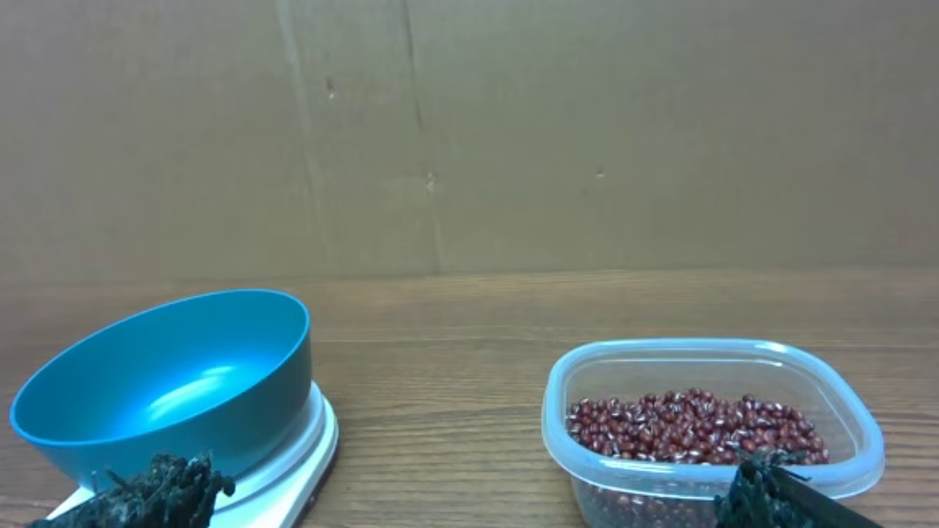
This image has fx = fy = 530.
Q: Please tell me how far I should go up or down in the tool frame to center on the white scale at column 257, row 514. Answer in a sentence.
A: Move 174 mm down.
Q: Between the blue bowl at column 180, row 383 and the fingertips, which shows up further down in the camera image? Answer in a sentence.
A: In the camera image, the fingertips appear further down.
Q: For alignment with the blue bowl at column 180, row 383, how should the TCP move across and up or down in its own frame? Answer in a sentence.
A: You'd move 221 mm left and 156 mm down.
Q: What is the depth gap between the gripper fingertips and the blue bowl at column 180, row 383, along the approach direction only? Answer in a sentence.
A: It's 258 mm.
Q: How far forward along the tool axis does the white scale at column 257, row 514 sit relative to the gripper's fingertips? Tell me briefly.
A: About 153 mm along the axis.
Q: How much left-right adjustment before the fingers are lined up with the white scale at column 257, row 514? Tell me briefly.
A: About 126 mm left.
